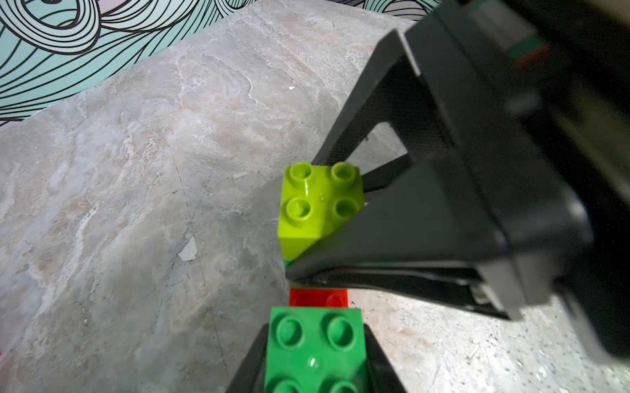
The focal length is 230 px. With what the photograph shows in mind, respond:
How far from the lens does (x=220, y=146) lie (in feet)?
0.896

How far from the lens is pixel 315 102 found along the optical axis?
0.322 m

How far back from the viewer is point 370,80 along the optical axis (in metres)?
0.080

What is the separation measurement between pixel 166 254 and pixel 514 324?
28.0 centimetres

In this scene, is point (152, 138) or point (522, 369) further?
point (152, 138)

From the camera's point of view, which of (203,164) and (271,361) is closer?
(271,361)

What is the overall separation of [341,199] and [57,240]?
0.897ft

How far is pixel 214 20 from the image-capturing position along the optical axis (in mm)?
513

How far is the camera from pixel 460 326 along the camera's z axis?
0.170 meters

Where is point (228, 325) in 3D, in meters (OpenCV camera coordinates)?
(-0.064, 0.089, 0.170)

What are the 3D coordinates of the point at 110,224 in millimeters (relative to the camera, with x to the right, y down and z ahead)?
(-191, 25, 215)

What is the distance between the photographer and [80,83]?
36.2 cm

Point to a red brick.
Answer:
[318, 298]

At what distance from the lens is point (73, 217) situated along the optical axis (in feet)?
0.718

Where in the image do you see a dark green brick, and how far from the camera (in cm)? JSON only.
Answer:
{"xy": [315, 346], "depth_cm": 6.9}

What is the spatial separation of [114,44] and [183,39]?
10.6 centimetres

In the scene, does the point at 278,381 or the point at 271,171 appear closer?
the point at 278,381

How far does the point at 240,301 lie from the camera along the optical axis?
0.586ft

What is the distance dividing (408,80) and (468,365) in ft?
0.595
